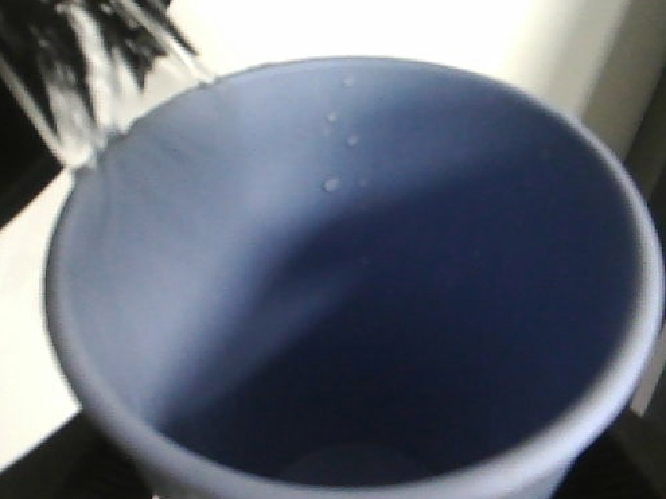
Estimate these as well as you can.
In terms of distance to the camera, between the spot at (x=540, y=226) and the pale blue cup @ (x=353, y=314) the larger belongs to the pale blue cup @ (x=353, y=314).
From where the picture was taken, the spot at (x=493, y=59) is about 328 mm away.
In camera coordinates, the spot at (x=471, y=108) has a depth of 130 mm.
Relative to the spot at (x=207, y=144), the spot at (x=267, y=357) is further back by 22 mm.
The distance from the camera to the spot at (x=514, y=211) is 126 mm.
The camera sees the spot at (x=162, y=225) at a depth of 130 mm.
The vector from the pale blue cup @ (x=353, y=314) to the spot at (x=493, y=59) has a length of 214 mm.
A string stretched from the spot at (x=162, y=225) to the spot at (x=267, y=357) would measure 47 mm.
